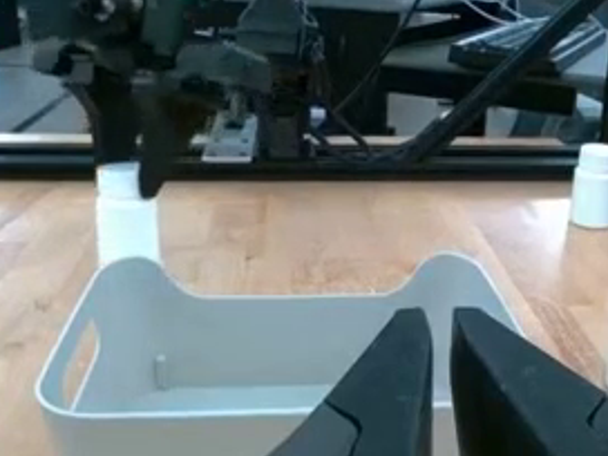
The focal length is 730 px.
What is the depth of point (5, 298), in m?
0.49
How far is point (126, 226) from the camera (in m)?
0.47
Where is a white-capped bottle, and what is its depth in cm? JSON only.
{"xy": [597, 166], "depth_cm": 64.6}
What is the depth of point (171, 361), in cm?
39.0
